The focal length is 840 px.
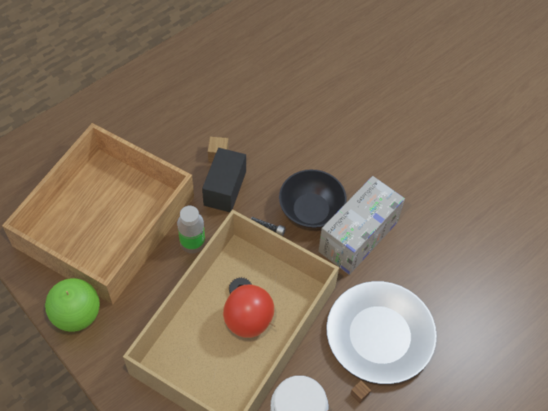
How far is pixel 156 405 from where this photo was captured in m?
1.28

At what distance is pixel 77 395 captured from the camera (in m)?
2.08

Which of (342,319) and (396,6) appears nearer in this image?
(342,319)

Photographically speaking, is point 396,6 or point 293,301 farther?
point 396,6

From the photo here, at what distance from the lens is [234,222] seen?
1401 mm

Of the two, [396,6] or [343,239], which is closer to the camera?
[343,239]

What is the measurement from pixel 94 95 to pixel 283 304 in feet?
1.83

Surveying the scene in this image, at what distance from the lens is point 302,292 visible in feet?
4.55

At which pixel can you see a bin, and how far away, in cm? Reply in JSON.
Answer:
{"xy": [100, 211], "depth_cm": 145.5}

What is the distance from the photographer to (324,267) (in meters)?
1.34

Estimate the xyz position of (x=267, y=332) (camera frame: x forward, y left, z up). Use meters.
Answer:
(1.348, 0.010, -0.203)

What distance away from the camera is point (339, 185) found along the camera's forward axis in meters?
1.45

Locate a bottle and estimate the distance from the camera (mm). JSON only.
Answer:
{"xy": [191, 230], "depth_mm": 1360}

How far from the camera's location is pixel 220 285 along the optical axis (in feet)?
4.56

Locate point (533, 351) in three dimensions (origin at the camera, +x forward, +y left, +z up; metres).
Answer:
(1.346, -0.414, -0.233)

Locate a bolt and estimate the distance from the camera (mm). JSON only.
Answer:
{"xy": [271, 226], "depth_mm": 1436}

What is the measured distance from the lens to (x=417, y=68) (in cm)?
164.4

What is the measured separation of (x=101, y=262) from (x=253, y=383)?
329mm

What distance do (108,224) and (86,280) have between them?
0.14 meters

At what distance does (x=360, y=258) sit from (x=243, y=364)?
0.26 m

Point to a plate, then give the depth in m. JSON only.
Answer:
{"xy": [381, 332], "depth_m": 1.352}
